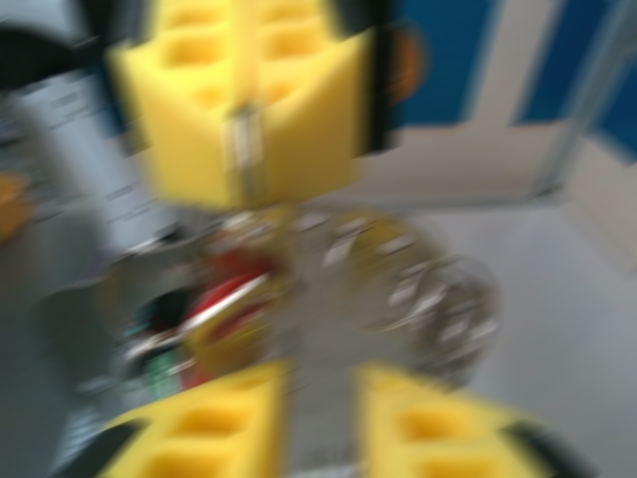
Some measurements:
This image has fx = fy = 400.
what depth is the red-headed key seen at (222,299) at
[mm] About 91 millimetres.
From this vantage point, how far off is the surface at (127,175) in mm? 438 millimetres from the camera.
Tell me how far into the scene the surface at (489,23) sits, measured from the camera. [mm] 654 millimetres, roughly.
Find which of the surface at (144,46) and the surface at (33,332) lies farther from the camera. That would be the surface at (33,332).
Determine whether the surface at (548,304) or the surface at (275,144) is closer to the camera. Pretty sure it's the surface at (275,144).
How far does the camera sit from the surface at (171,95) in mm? Looks like 68 millimetres.
